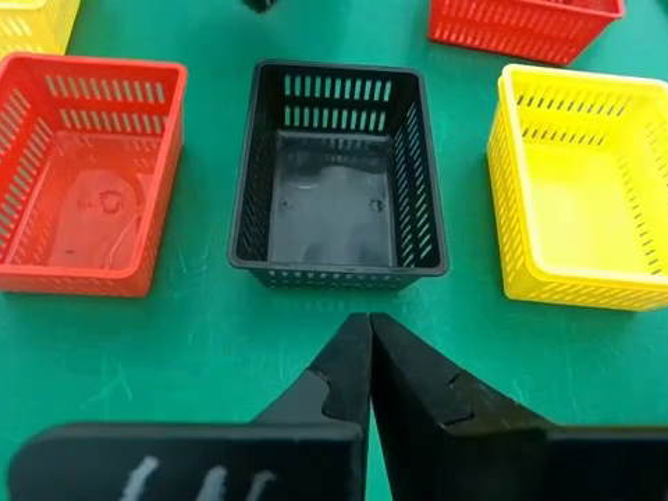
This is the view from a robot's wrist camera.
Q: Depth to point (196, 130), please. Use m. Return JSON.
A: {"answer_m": 0.325}
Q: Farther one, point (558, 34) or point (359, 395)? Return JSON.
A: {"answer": "point (558, 34)"}
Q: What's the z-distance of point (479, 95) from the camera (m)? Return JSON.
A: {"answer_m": 0.368}
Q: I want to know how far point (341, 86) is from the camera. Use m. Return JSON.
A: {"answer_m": 0.304}
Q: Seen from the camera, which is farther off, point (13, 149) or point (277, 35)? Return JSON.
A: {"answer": "point (277, 35)"}
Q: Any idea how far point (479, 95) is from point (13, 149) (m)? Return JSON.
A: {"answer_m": 0.337}
